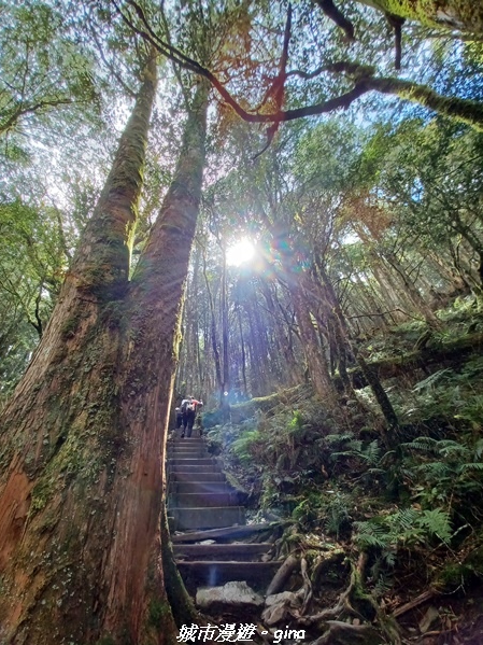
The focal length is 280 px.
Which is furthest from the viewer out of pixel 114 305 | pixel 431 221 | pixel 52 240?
pixel 52 240

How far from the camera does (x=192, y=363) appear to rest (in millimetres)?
19219

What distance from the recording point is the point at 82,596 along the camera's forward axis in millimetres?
1176

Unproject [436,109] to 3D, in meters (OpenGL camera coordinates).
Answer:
(2.77, 3.03, -3.98)

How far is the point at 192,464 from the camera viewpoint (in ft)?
21.3

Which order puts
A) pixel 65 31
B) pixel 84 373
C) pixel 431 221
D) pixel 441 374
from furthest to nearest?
pixel 431 221
pixel 65 31
pixel 441 374
pixel 84 373

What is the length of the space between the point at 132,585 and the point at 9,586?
0.52m

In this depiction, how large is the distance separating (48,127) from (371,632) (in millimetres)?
13338

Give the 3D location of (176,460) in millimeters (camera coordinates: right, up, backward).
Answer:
(-1504, -3204, -6469)

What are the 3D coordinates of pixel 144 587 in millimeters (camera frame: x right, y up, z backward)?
(-488, -1334, -1400)

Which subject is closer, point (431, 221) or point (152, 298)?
point (152, 298)

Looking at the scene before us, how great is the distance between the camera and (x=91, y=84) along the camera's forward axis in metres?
7.58

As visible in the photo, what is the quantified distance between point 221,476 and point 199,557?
7.23 feet

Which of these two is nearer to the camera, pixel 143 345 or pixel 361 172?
pixel 143 345

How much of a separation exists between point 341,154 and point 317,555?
8.34 m

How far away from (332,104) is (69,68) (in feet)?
27.3

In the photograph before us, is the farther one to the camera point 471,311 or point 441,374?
point 471,311

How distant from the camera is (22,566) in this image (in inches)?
45.6

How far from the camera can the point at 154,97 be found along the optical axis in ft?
16.1

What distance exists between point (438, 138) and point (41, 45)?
32.6 feet

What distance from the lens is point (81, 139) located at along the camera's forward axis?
30.4 feet

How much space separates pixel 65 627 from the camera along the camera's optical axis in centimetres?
108

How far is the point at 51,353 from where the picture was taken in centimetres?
181
